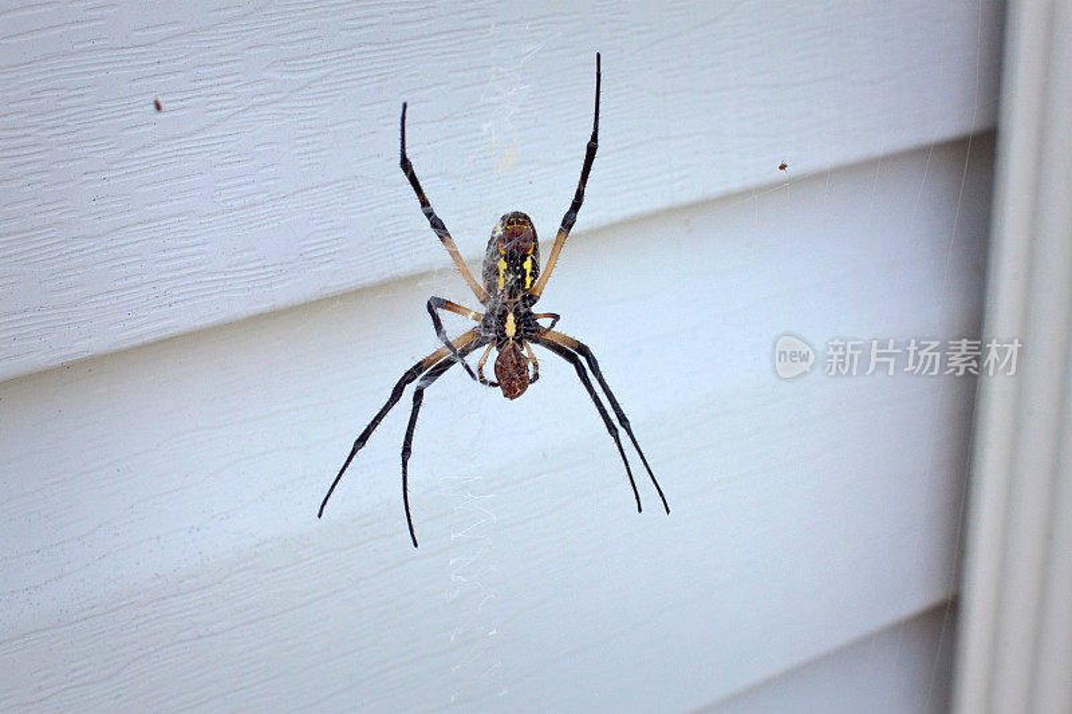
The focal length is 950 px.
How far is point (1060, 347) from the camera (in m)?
0.207
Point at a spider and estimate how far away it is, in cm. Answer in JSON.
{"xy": [503, 326], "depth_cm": 17.8}
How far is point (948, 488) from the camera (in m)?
0.236
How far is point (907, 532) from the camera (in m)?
0.235
